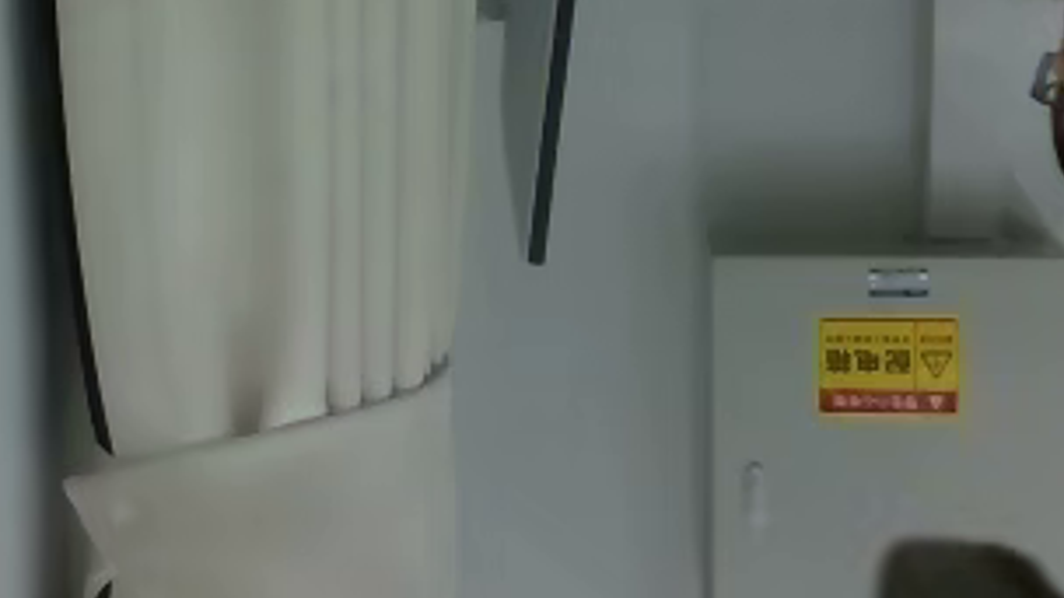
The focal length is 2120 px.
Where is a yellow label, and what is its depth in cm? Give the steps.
Position in the image: (883, 365)
Edges: (817, 368), (960, 368)
Apparent span = 960 − 817 = 143 px
Physical span ≈ 23.0 cm
Distance from the camera = focal length × physical span / apparent span = 2120 × 23.0 / 143 = 341.0 cm
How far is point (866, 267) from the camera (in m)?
3.526
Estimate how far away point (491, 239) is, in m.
3.636
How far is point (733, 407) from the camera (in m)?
3.585
